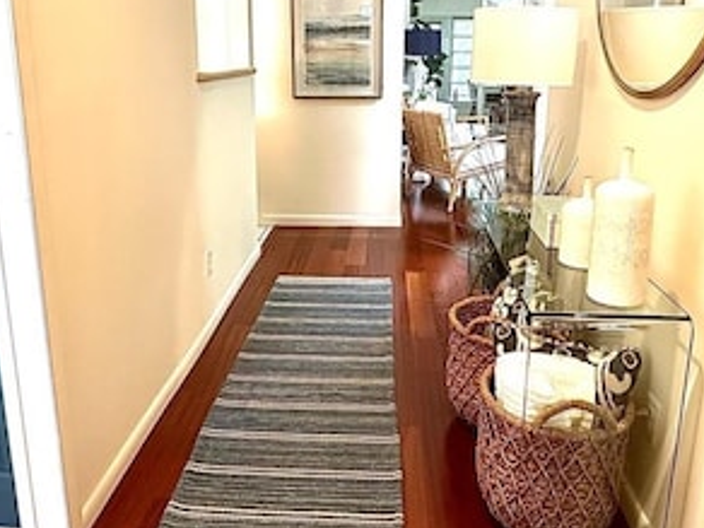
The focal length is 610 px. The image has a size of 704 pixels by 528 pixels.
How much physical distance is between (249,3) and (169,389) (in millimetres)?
2427

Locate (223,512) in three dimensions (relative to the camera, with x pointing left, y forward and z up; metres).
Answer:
(0.37, 1.87, -0.70)

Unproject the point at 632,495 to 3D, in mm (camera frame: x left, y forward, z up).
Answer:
(-808, 1836, -646)

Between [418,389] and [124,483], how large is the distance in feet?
3.68

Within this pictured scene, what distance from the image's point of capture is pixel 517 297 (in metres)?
1.87

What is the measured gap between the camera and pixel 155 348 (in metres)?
2.26

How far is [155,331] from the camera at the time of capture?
7.40ft

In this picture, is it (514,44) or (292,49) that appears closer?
(514,44)

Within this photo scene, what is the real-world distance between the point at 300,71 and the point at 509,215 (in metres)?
2.68

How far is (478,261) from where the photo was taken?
2.47 metres

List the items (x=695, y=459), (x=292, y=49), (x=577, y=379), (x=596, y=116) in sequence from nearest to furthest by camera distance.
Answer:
1. (x=695, y=459)
2. (x=577, y=379)
3. (x=596, y=116)
4. (x=292, y=49)

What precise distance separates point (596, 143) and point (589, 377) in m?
0.82

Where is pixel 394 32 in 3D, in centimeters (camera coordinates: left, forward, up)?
(-30, 420, 169)

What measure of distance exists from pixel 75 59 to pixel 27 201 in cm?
42

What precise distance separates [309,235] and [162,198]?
224cm

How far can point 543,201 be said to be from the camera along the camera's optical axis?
2.22m

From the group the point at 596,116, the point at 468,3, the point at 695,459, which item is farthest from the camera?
the point at 468,3

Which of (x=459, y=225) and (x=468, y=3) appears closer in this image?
(x=459, y=225)

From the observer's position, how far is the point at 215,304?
3065 mm

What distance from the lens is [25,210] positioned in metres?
1.42

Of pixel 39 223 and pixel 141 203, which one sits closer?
pixel 39 223

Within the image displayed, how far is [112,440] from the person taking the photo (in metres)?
1.94

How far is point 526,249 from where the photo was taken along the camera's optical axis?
6.78 feet
